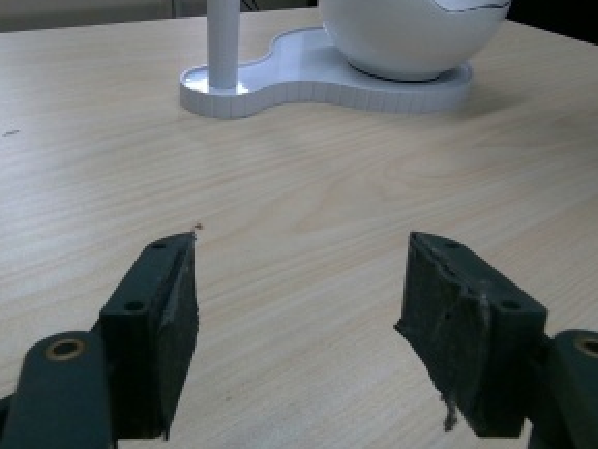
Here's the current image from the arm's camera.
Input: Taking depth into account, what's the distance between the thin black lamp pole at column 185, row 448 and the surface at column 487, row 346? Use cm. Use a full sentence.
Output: This photo doesn't show any thin black lamp pole.
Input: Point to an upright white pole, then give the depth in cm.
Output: column 224, row 34, 27.9 cm
